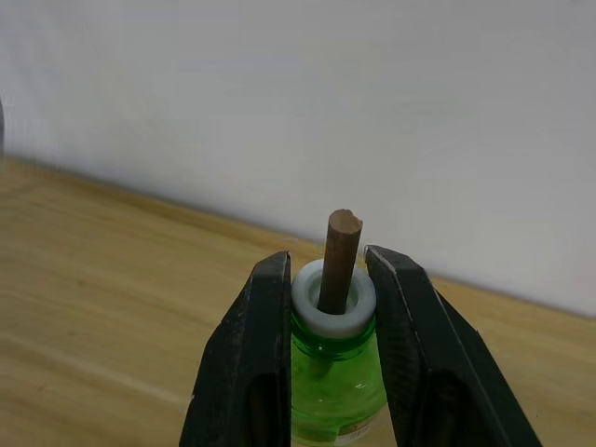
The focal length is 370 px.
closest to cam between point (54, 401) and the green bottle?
The green bottle
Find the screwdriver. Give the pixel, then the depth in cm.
I can't see the screwdriver here.
